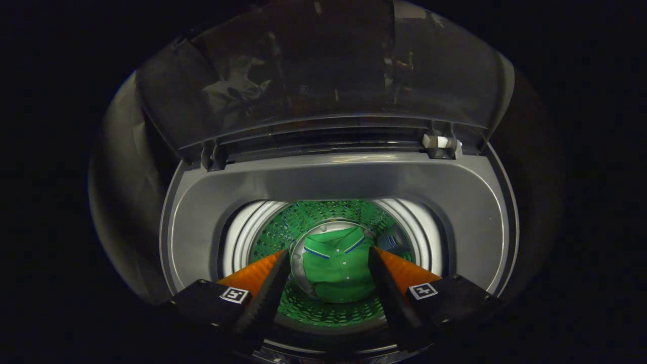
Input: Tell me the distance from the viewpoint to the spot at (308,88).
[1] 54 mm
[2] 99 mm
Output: [2]
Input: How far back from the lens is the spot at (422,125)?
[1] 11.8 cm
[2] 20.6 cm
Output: [1]
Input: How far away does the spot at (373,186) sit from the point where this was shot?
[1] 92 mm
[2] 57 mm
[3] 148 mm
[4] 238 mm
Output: [3]
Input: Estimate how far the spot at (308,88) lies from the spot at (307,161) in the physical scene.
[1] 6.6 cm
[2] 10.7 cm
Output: [1]
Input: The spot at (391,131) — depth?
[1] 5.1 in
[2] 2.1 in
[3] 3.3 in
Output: [1]
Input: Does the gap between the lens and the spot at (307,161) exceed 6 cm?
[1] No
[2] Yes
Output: [2]
